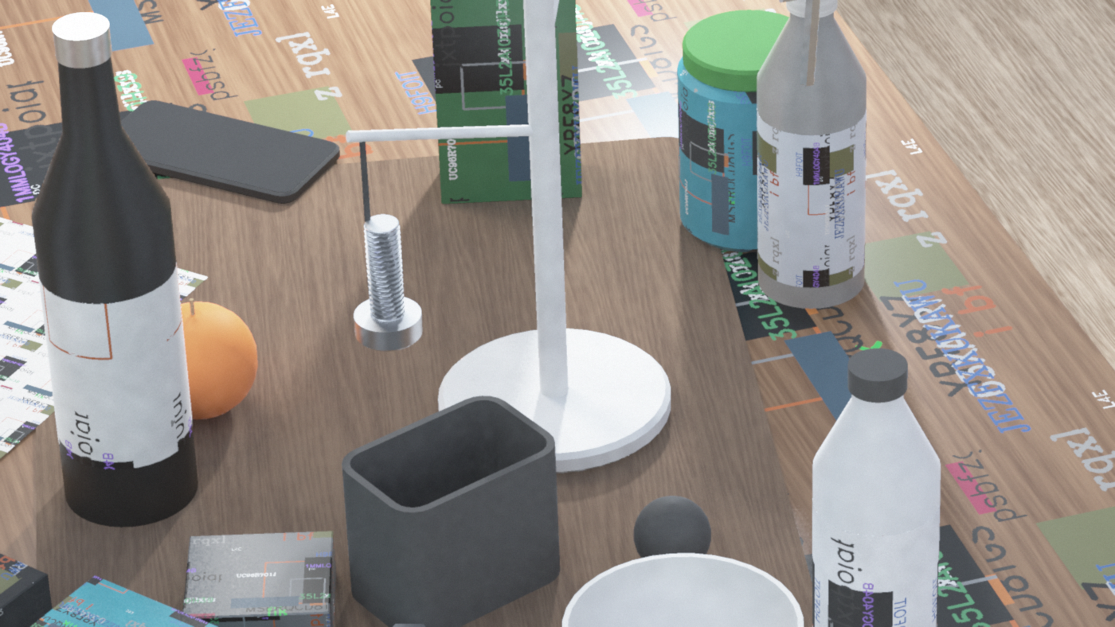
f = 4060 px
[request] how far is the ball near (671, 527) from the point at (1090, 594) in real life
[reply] About 0.8 ft.
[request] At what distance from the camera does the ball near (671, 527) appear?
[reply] About 7.2 ft.
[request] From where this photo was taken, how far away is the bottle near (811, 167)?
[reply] About 7.9 ft.
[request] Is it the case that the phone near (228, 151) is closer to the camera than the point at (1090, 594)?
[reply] No.
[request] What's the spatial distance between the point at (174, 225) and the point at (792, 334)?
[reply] About 1.3 ft.
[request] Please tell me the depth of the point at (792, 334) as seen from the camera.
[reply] About 8.0 ft.
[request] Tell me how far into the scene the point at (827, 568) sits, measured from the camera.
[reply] About 6.8 ft.
